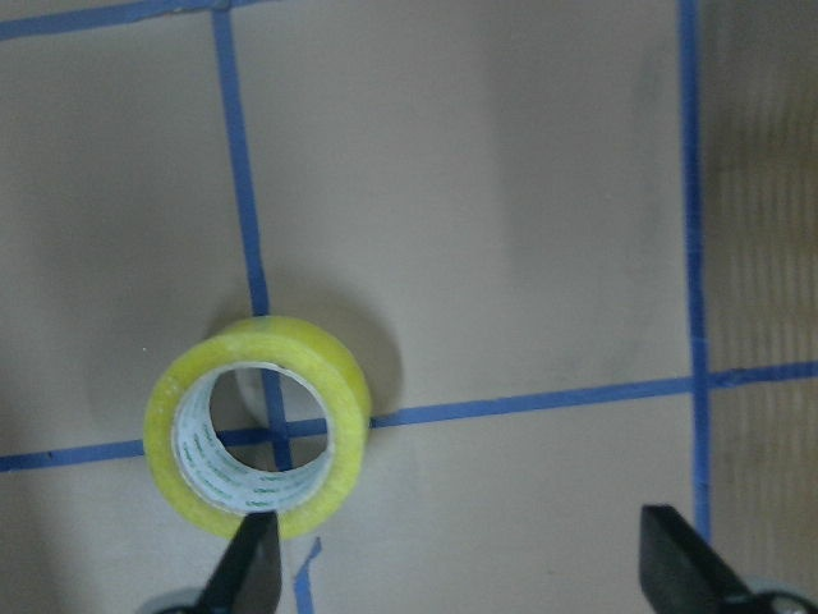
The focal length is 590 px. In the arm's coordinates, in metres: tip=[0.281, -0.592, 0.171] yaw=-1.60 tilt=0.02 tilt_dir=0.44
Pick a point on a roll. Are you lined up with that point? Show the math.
Roll: at (211, 489)
Going straight down, the gripper lands at: (438, 383)
Offset right in the picture: about -0.120 m
Offset up in the picture: about -0.046 m
Picture right, in the arm's axes = (cos(yaw), sin(yaw)) = (cos(-1.60), sin(-1.60)) = (-0.029, -1.000)
Picture up, in the arm's axes = (-sin(yaw), cos(yaw)) = (1.000, -0.029)
Move = offset right * picture right + offset up * picture up = -0.120 * (-0.029, -1.000) + (-0.046) * (1.000, -0.029) = (-0.043, 0.121) m
Target = tip + move = (0.281, -0.592) + (-0.043, 0.121) = (0.238, -0.471) m
Length of the move = sqrt((-0.043)^2 + 0.121^2) = 0.128 m
Lined up (within 0.02 m)? 0.128 >= 0.02, so no
